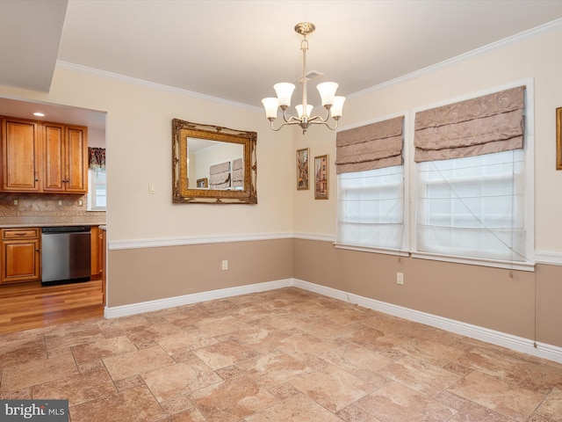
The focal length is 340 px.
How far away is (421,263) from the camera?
10.8ft

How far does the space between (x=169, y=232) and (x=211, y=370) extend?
1903mm

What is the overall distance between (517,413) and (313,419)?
3.69 feet

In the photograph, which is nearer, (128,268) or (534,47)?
(534,47)

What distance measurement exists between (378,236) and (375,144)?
3.29 feet

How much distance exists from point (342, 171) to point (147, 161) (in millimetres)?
2230

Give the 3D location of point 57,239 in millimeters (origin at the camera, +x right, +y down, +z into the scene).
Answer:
(-3361, 429, 5043)

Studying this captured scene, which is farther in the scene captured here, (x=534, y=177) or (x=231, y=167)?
(x=231, y=167)

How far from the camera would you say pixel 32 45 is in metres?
2.23

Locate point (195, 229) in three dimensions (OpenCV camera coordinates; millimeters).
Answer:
(-1024, 226, 4012)

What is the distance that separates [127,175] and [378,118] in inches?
109

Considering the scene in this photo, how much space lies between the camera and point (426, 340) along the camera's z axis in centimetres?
284

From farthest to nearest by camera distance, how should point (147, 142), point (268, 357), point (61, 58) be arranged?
point (147, 142) → point (61, 58) → point (268, 357)

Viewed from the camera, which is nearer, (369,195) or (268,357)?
(268,357)

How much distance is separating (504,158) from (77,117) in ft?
16.8

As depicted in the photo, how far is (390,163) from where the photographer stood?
351cm

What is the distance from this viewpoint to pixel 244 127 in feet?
14.4

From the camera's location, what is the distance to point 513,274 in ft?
8.73

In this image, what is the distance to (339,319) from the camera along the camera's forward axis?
3.39 meters

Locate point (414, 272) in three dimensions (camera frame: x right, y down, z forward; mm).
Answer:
(1328, 618, 3348)

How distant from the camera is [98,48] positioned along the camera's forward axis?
2840 mm

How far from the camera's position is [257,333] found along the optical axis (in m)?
3.00

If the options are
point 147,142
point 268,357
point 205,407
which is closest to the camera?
point 205,407
